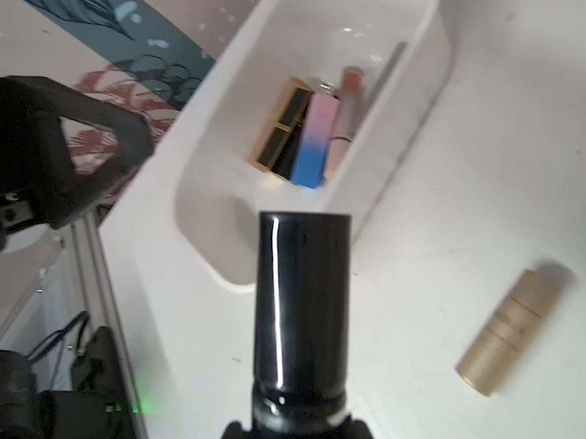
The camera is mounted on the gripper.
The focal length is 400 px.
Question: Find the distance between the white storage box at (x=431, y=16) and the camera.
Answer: approximately 0.242 metres

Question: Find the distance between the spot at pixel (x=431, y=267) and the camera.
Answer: approximately 0.261 metres

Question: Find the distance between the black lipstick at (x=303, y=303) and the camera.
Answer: approximately 0.080 metres

